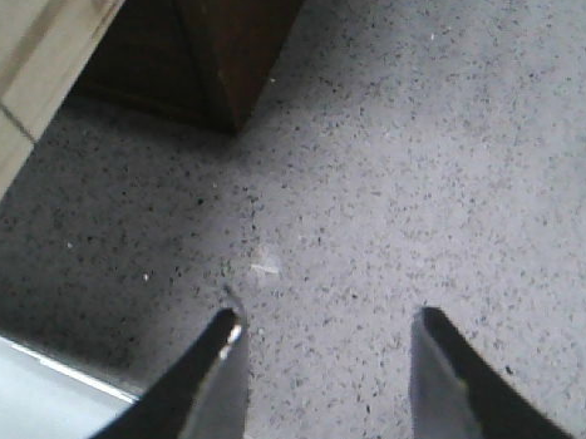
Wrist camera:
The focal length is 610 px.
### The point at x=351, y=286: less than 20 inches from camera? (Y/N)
Y.

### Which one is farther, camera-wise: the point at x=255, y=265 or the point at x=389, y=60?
The point at x=389, y=60.

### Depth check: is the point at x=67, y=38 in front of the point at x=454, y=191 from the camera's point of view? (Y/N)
Y.

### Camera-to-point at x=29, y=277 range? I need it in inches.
11.9 inches.

